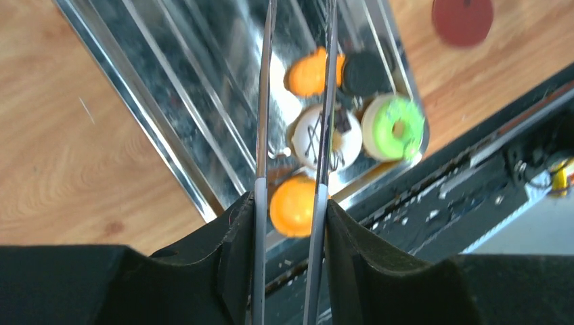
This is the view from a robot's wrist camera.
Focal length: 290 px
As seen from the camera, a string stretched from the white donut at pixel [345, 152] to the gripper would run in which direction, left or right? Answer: left
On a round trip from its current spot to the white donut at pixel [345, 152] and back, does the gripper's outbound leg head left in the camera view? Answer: no
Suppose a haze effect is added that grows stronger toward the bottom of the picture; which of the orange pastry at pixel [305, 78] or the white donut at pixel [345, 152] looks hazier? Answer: the white donut
